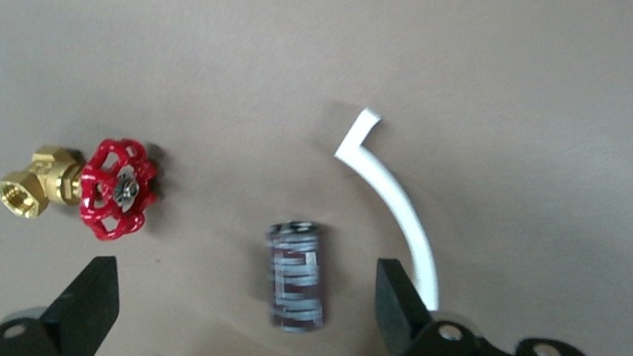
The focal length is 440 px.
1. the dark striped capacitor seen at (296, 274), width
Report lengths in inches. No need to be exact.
About 1 in
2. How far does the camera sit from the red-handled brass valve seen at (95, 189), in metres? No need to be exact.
About 0.21 m
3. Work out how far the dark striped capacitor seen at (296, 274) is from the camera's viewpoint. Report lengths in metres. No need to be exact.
About 0.21 m
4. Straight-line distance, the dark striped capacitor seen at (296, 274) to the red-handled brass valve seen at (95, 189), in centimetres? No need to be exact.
About 10 cm
